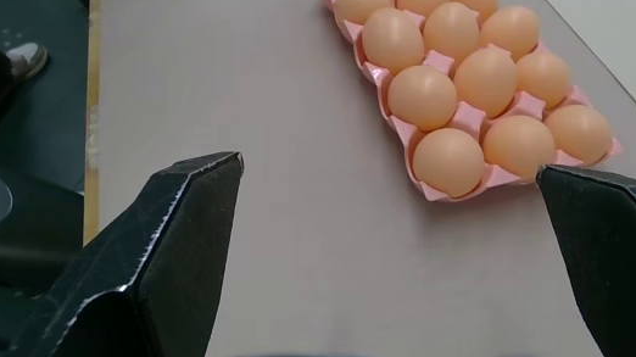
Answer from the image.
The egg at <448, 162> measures 38 mm across.
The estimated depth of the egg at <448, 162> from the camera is 253 mm.
